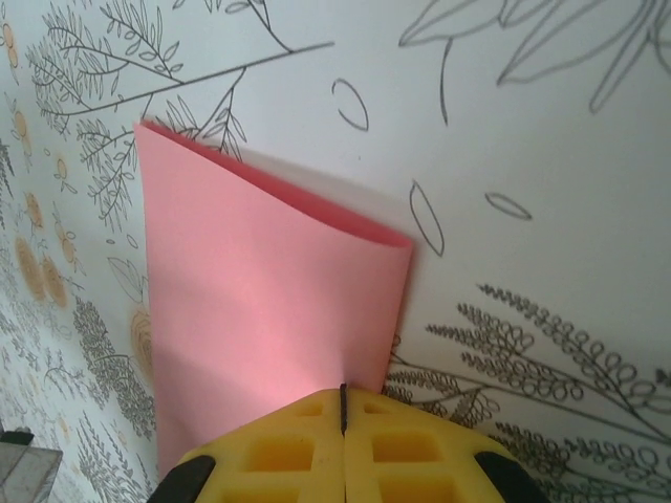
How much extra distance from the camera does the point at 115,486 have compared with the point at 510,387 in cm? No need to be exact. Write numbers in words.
eighteen centimetres

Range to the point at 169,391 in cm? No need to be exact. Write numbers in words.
sixteen centimetres

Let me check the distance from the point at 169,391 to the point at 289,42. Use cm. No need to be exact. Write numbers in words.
thirteen centimetres

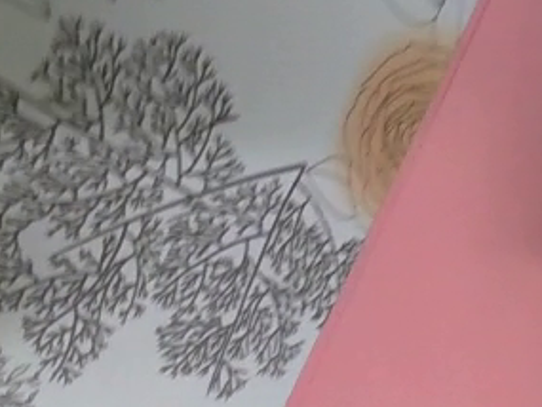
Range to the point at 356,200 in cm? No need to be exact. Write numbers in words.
fifteen centimetres

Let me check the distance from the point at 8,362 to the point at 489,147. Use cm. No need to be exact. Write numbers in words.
eleven centimetres

